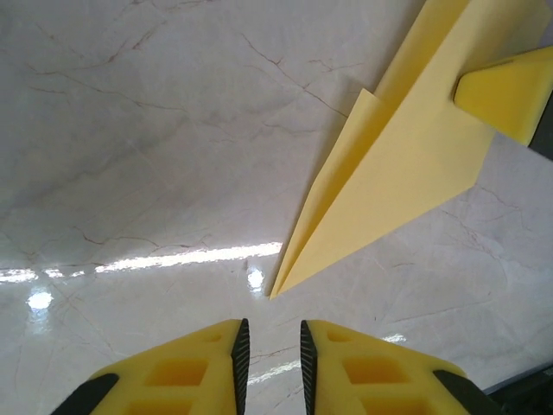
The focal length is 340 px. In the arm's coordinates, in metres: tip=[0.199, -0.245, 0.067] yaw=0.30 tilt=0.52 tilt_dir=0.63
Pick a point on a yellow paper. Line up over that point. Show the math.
Yellow paper: pixel (425, 147)
Where the gripper would land: (211, 263)
Gap right in the image ≈ 0.113 m
Gap up in the image ≈ 0.040 m
Image right, in the arm's axes = (cos(yaw), sin(yaw)) = (cos(0.30), sin(0.30)) = (0.955, 0.296)
Image up, in the arm's axes = (-sin(yaw), cos(yaw)) = (-0.296, 0.955)
Move = gap right * image right + gap up * image up = 0.113 * (0.955, 0.296) + 0.040 * (-0.296, 0.955) = (0.096, 0.072) m
Goal = tip + move = (0.199, -0.245) + (0.096, 0.072) = (0.295, -0.173) m
Length of the move = sqrt(0.096^2 + 0.072^2) = 0.120 m
Lined up before moving (within 0.02 m)? 0.120 >= 0.02, so no
